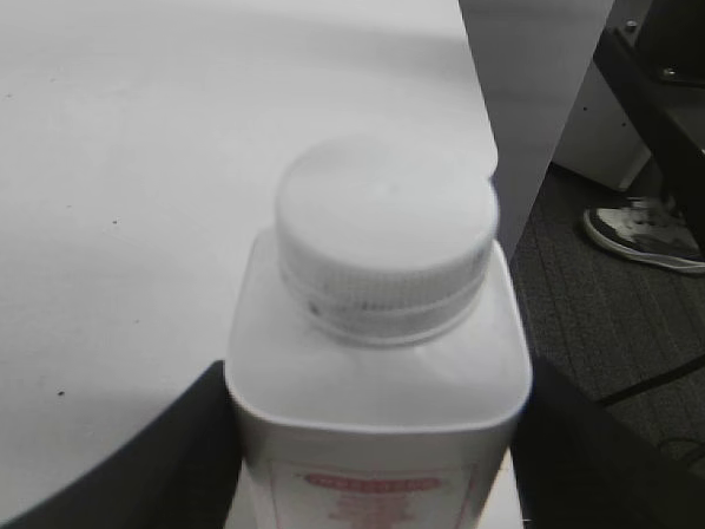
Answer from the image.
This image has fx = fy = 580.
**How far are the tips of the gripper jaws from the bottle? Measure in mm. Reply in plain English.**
Distance from the claw tips to the bottle is estimated at 23mm.

